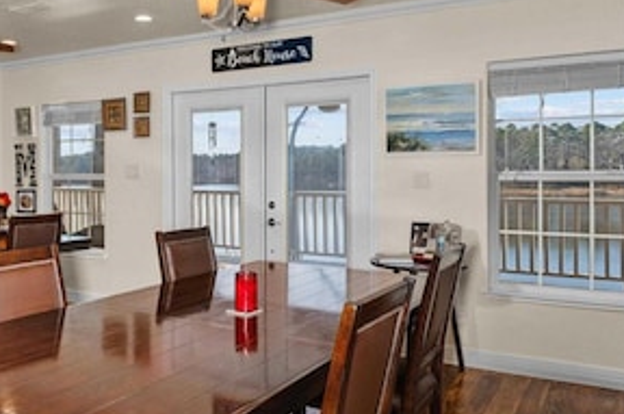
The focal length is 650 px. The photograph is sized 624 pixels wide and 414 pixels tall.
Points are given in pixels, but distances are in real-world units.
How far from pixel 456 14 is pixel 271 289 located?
2.55 m

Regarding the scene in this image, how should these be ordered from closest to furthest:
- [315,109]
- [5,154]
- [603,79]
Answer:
1. [603,79]
2. [315,109]
3. [5,154]

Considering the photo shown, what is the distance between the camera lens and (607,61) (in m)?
4.24

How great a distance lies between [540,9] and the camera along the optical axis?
4297mm

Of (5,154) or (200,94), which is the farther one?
(5,154)

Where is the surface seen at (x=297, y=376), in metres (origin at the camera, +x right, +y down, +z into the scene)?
(-0.05, 0.43, 1.70)

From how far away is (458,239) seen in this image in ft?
14.5

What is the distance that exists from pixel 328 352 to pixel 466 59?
10.1 feet

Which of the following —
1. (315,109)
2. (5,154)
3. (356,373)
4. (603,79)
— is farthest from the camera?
(5,154)

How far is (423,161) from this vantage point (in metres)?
4.64

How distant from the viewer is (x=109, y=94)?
19.2 ft

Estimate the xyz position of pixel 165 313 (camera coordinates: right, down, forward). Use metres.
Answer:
(-0.55, 0.39, 2.36)

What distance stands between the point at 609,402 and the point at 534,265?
91 cm

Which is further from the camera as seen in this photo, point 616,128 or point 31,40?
point 31,40

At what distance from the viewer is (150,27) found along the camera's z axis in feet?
16.6

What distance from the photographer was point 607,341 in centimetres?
429

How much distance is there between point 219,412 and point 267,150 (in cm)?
397

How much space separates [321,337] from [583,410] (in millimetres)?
2350

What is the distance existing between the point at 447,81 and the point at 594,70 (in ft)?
2.77

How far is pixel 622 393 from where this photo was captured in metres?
4.19

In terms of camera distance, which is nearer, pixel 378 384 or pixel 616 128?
pixel 378 384

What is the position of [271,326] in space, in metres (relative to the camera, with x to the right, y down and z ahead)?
(-0.15, 0.40, 2.23)

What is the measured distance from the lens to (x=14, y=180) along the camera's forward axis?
6479mm
